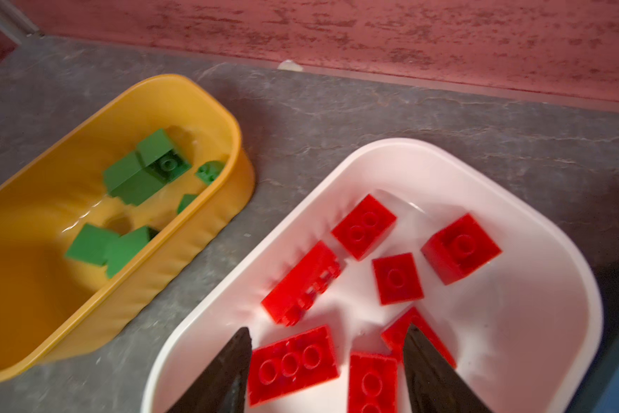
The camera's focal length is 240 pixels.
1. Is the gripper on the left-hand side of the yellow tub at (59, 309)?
no
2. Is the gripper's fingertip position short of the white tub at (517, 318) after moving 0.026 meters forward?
yes
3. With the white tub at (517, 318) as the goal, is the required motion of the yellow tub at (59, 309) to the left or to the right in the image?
right
